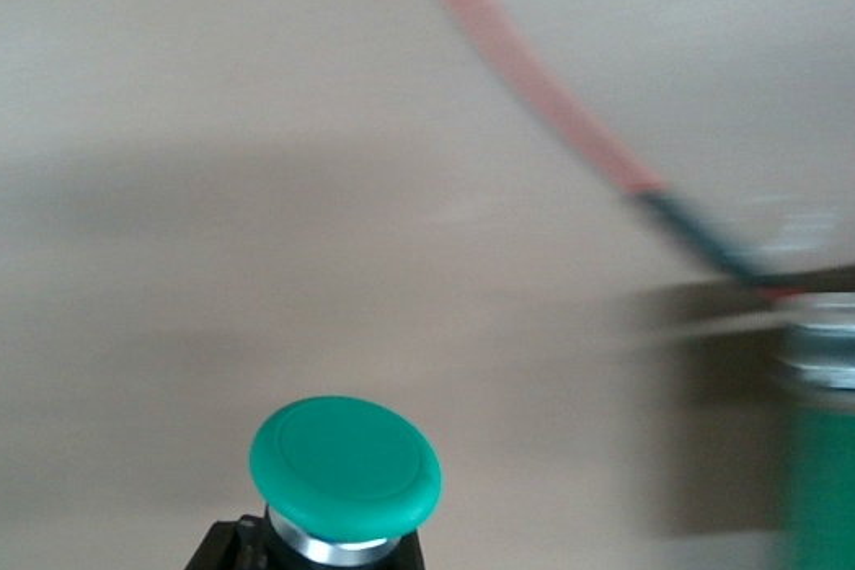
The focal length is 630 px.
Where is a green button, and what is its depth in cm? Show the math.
Position in the image: (343, 466)
Edges: (277, 412), (401, 537)
Apparent span = √((401 - 277)² + (537 - 412)²) = 176 px
Real span ≈ 3.7 cm
Distance from the camera = focal length × real span / apparent span = 630 × 3.7 / 176 = 13.2 cm
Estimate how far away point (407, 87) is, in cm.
21.2
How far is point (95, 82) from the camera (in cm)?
21.4
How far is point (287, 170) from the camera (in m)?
0.22
